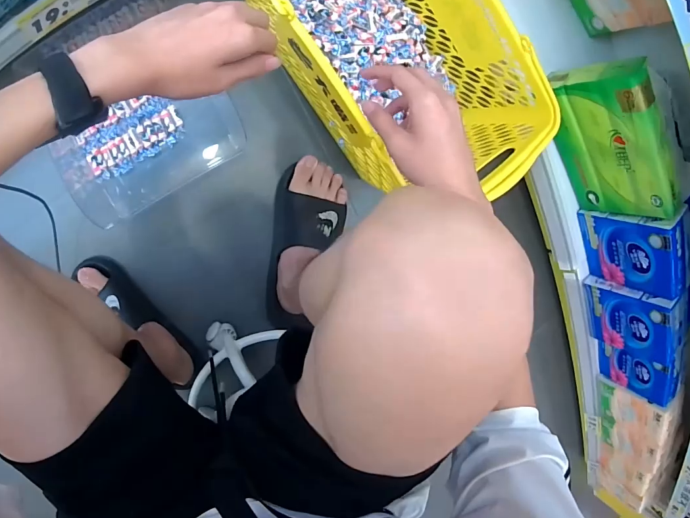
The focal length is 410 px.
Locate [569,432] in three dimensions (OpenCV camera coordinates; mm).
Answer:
(787, 596, 1157)

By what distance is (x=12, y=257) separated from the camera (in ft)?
0.751

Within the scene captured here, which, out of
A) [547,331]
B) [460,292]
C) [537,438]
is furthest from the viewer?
[547,331]

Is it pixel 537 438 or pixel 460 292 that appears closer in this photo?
pixel 460 292

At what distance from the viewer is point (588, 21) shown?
0.620 meters

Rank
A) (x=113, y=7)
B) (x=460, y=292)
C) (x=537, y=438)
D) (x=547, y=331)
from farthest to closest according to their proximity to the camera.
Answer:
(x=547, y=331) > (x=113, y=7) > (x=537, y=438) > (x=460, y=292)

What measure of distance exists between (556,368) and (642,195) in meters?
0.644

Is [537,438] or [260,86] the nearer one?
[537,438]

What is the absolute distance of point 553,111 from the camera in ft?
1.720

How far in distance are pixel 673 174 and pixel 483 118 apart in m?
0.361

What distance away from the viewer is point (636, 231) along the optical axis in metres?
0.593

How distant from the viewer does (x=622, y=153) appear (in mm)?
540

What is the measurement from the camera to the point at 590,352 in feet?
2.760

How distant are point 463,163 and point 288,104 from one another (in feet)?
1.336

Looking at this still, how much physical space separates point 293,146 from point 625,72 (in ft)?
1.864

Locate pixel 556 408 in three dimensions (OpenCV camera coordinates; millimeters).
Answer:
(687, 476, 1114)

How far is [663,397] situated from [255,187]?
0.974 metres

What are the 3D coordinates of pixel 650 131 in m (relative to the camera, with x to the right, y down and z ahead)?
(0.478, -0.195, 0.471)

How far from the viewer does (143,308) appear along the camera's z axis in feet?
1.988

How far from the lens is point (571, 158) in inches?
25.76

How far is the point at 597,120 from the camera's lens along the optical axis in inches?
21.46

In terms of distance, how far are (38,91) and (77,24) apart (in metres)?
0.474

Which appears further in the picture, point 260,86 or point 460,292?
point 260,86
